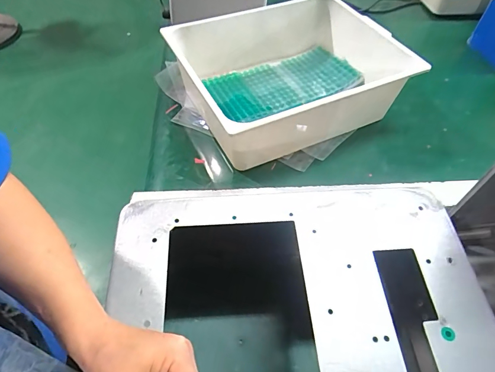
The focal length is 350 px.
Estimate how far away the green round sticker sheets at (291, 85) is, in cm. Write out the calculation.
Endpoints: (216, 104), (352, 66)
Physical size: about 27.0 cm
Apparent size = sqrt((352 - 216)^2 + (104 - 66)^2) = 141 px
Distance from the camera = focal length * physical size / apparent size = 350 * 27.0 / 141 = 67.0 cm
